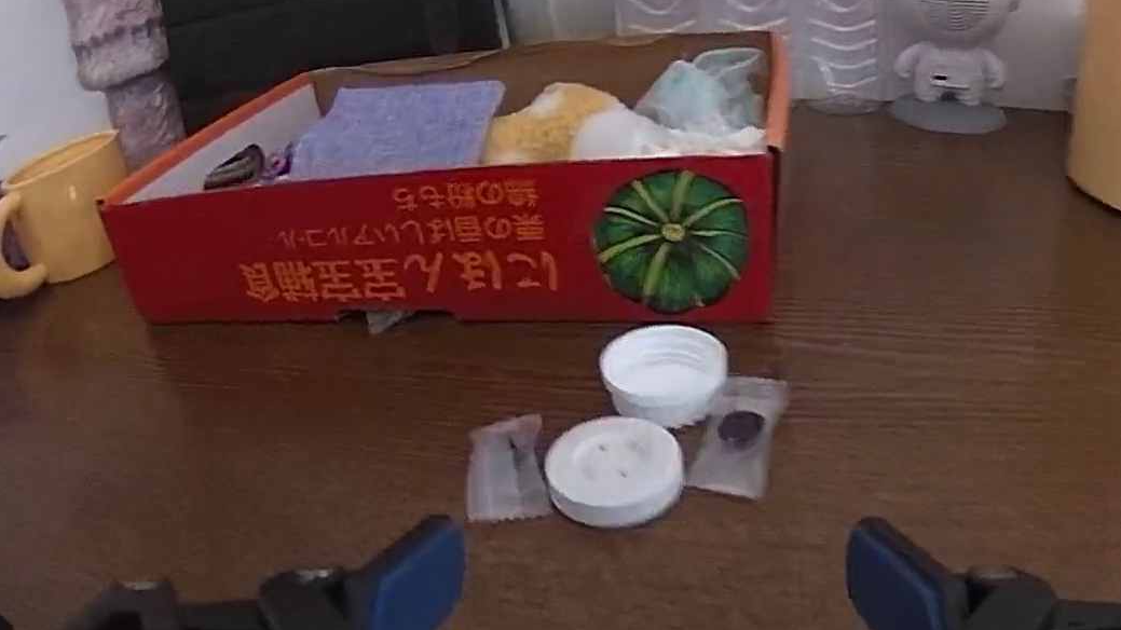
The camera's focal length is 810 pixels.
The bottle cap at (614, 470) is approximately 41 mm in width.
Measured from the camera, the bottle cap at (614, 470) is 235 mm away.
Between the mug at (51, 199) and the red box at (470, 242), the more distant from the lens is the mug.
